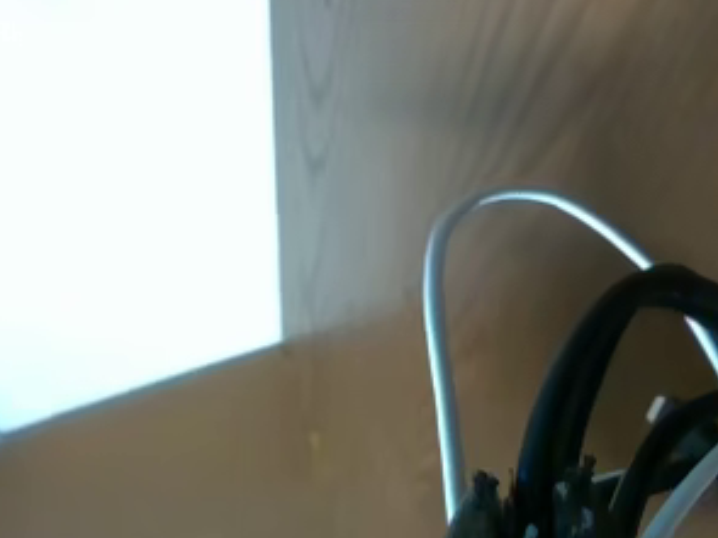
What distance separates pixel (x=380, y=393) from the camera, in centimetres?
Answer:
Around 64.3cm
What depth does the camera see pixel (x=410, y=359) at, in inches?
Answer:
Around 20.8in
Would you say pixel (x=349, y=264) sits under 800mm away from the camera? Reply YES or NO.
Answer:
YES
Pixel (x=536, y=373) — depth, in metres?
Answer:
Around 0.343m
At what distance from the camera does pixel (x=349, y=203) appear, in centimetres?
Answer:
Around 56.4cm
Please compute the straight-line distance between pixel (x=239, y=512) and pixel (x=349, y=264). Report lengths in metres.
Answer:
Around 0.513m
